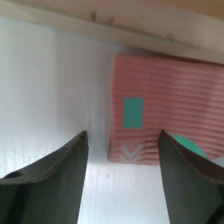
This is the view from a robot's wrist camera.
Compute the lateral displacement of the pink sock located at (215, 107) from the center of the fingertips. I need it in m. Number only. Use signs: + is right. 0.060
